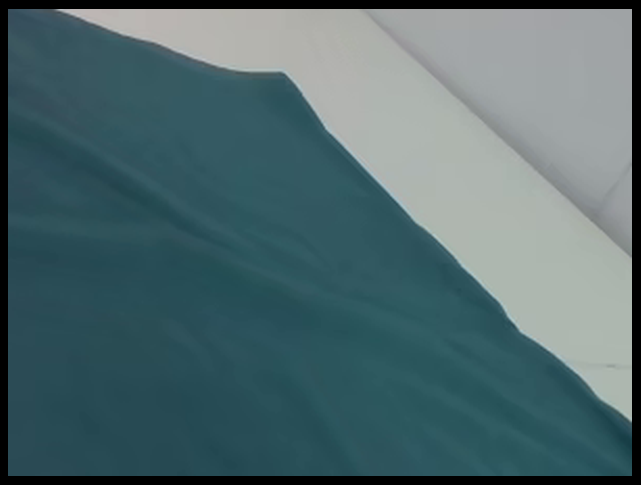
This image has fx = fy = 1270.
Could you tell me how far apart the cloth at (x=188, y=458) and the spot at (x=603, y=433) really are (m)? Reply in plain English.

roughly 0.285 meters

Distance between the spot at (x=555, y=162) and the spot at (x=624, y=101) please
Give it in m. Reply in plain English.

That's roughly 0.079 meters.

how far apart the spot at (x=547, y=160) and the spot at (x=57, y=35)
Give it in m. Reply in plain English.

Straight line: 0.484 meters.

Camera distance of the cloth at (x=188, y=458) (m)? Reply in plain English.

The depth is 0.419 meters.

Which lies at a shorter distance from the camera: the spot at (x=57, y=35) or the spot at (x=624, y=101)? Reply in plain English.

The spot at (x=57, y=35) is in front.

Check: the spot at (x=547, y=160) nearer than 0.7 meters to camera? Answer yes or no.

No

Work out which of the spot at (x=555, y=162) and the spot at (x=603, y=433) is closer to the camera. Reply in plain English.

It's the spot at (x=603, y=433).

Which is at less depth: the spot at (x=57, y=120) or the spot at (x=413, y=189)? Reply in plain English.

The nearer one is the spot at (x=57, y=120).

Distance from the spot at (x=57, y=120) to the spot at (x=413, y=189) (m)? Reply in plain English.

I get 0.287 meters.

